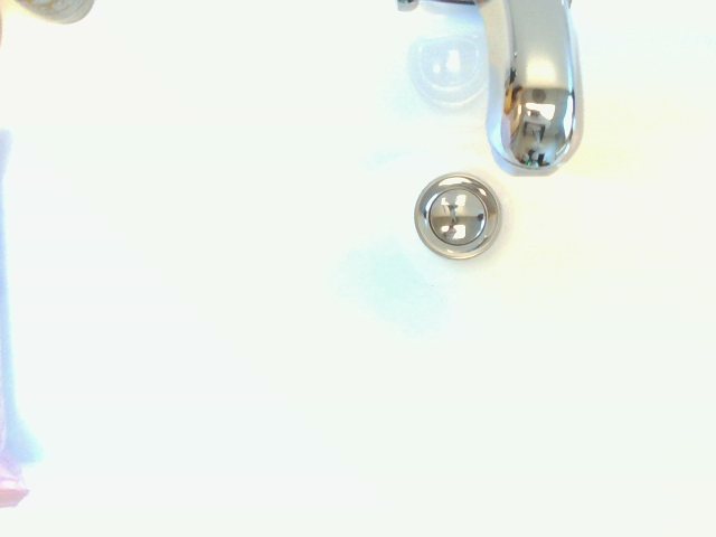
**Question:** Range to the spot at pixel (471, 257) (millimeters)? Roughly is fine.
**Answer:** 447 mm.

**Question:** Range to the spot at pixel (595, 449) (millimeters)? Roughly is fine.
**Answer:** 434 mm.

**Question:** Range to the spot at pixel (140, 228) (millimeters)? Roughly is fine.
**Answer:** 462 mm.

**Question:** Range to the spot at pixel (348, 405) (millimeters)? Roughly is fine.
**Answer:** 445 mm.

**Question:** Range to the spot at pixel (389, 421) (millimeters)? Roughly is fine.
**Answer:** 442 mm.

